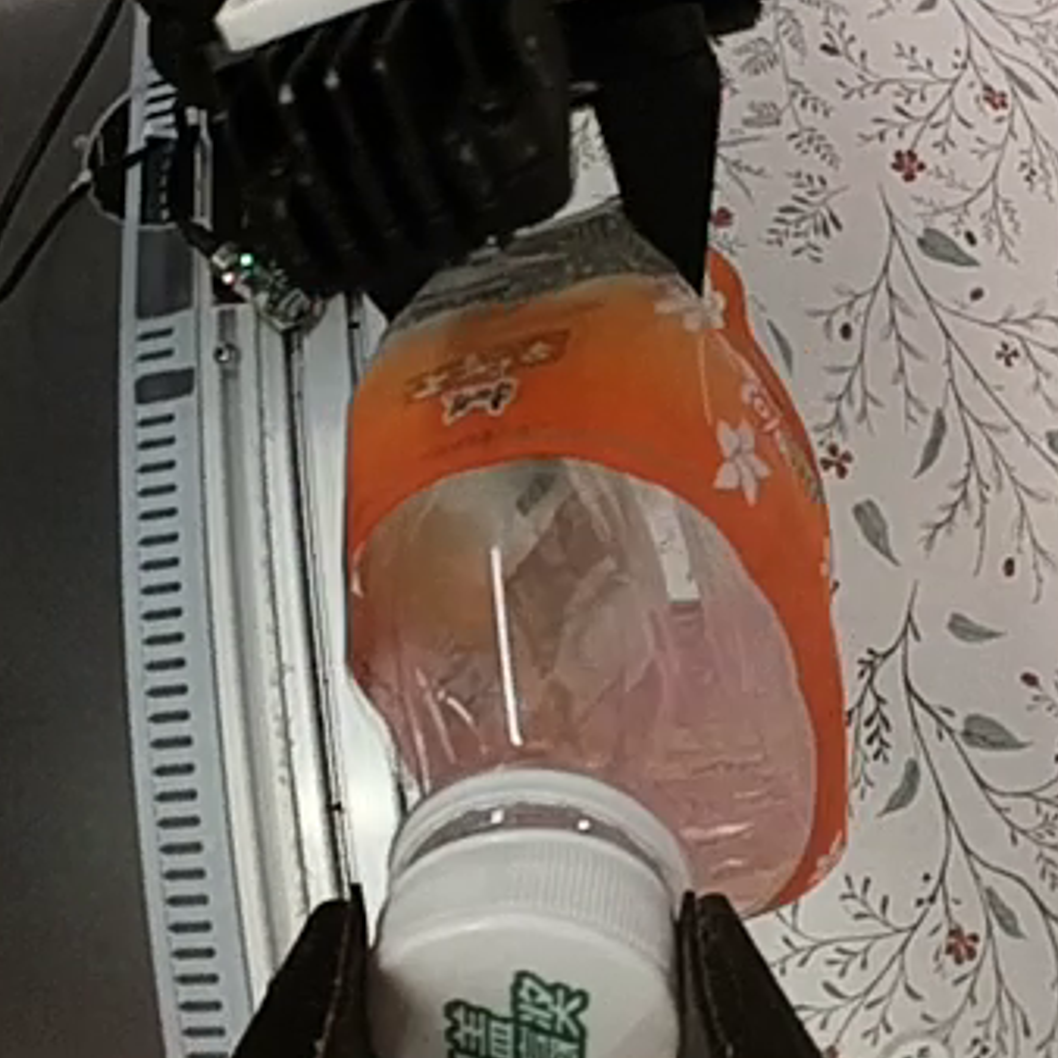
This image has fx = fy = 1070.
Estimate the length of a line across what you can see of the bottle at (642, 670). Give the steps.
True span ≈ 6.1 cm
Endpoints: (365, 686), (834, 660)
Span in pixels = √((834 − 365)² + (686 − 660)²) = 470 px
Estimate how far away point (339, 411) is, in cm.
45.8
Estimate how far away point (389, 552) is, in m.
0.127
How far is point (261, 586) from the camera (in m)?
0.432
